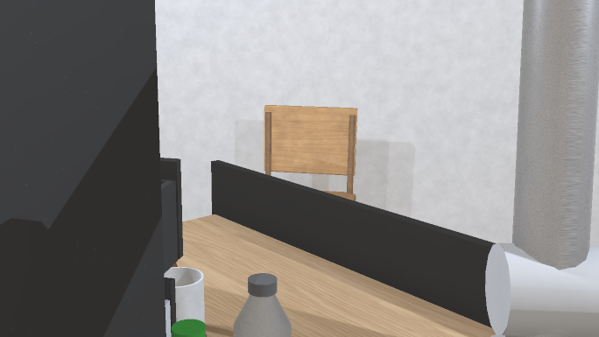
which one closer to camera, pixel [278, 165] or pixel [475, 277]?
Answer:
pixel [475, 277]
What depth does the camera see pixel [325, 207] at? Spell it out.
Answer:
one hundred thirteen centimetres
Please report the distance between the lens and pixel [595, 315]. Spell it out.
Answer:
sixty-nine centimetres
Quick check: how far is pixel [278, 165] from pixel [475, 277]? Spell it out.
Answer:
two hundred six centimetres
